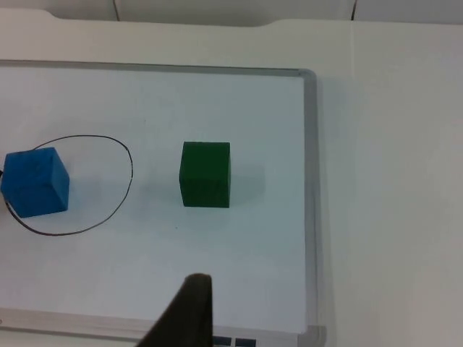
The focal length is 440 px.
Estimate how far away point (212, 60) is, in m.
0.642
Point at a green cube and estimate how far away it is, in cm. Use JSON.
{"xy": [205, 166], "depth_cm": 43.6}
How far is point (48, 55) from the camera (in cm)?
66.7
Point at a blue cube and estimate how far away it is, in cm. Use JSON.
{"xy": [34, 187], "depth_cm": 43.0}
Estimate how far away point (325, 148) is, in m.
0.521
